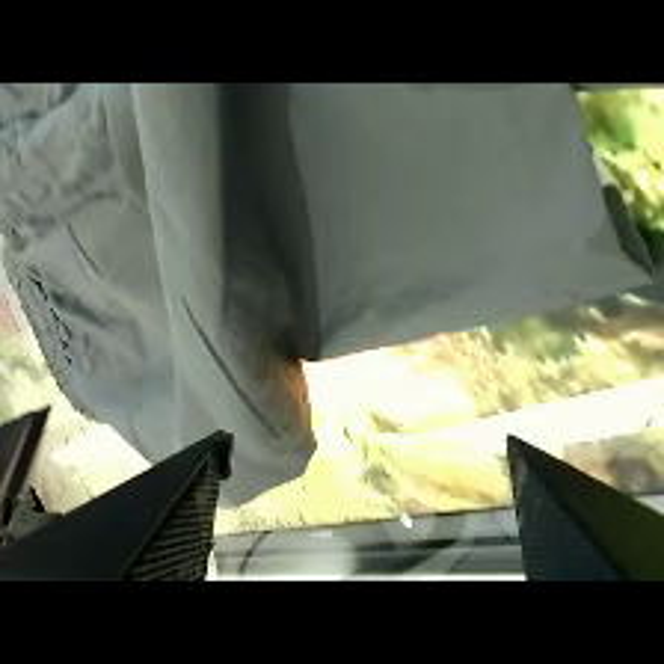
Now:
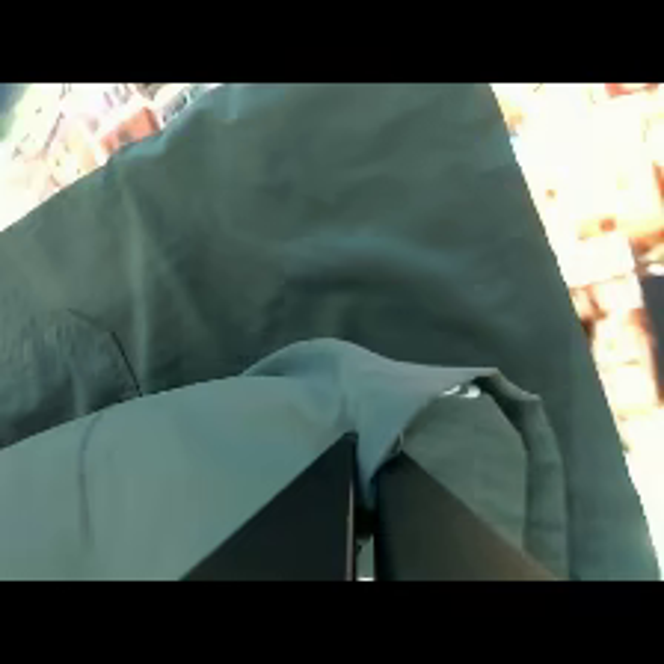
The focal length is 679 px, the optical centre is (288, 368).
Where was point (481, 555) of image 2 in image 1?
on the gripper
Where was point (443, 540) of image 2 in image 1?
on the gripper
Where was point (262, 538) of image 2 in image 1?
on the gripper
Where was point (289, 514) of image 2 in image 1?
on the gripper
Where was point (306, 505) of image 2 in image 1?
on the gripper
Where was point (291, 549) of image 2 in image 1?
on the gripper
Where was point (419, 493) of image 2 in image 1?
on the gripper
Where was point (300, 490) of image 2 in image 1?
on the gripper
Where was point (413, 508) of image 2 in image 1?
on the gripper
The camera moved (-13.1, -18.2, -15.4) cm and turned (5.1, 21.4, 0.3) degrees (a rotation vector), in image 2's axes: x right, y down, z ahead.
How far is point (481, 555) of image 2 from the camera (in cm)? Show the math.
In image 1: it moves with the camera, so can't triangulate
Depth by eye ≈ 10.5 cm
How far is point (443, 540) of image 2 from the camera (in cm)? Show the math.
In image 1: it moves with the camera, so can't triangulate
Depth by eye ≈ 10.9 cm
